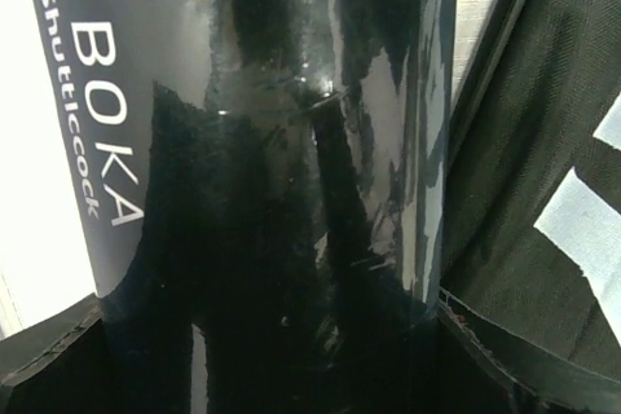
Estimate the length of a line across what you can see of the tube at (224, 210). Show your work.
Physical span ≈ 5.6 cm
Edge pixels: (82, 210), (440, 210)
Span in the image = 440 − 82 = 358 px
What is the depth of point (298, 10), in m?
0.066
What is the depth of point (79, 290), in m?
0.183
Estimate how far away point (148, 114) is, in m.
0.072
